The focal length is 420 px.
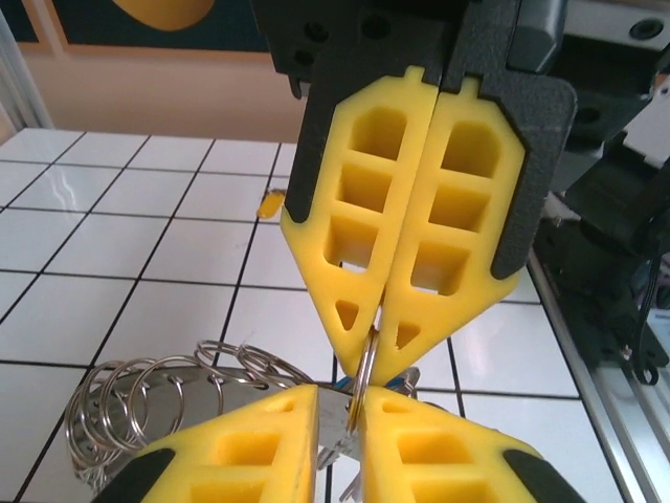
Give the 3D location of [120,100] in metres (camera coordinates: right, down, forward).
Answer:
(-0.337, -0.244, 0.653)

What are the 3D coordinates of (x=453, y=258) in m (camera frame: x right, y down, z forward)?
(0.026, 0.001, 0.088)

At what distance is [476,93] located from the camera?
0.272 feet

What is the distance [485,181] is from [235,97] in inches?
24.76

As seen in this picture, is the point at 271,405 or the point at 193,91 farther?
the point at 193,91

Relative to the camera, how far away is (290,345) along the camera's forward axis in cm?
35.9

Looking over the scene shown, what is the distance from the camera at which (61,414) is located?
1.004ft

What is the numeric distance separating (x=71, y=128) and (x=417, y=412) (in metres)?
0.80

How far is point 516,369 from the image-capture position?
34.8cm

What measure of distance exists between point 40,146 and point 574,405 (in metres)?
0.73

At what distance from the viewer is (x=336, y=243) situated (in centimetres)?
9.6

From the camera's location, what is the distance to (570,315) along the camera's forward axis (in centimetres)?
38.6

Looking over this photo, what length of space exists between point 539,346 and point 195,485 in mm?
372

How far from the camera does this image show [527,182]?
0.08m

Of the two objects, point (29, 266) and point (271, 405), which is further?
point (29, 266)

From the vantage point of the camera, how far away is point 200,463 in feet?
0.20

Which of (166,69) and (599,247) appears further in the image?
(166,69)
